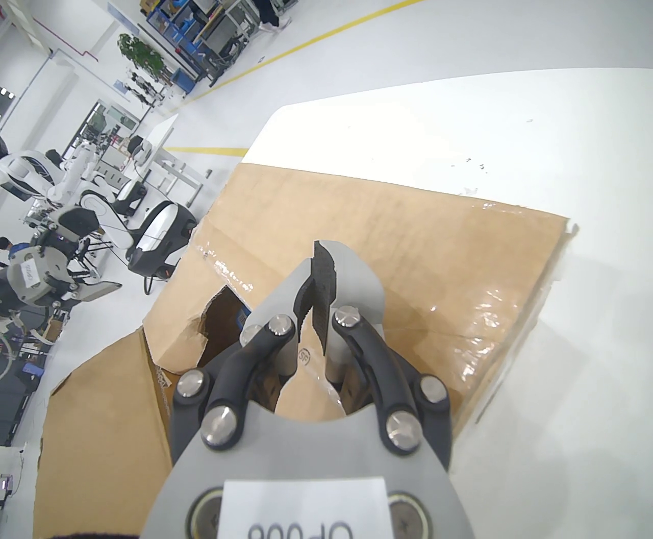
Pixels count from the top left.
Query: how much deeper in the frame is the spot at pixel (x=147, y=143) than the spot at pixel (x=515, y=466)
Give it in cm. Round it. Don't use digits.
Result: one hundred forty-nine centimetres
Query: Distance between the spot at pixel (x=148, y=416) and the spot at pixel (x=311, y=48) please
Give it in cm. Round it. Don't use digits.
Result: three hundred eleven centimetres
Query: How far is the spot at pixel (x=324, y=308) from me, looking through this camera in cm? Round it. Don't use digits.
Result: eleven centimetres
Query: For this image, determine the depth of the spot at pixel (x=364, y=46). Give it in cm. Round it. Don't use digits.
Result: one hundred seventy-seven centimetres
Query: Find how much deeper the spot at pixel (x=311, y=48) is than the spot at pixel (x=148, y=416) in this image. Give it in cm. Round it. Don't use digits.
Result: two hundred fifteen centimetres
Query: please estimate depth for the spot at pixel (x=455, y=400)
Give it in cm. Round it. Don't use digits.
Result: nine centimetres
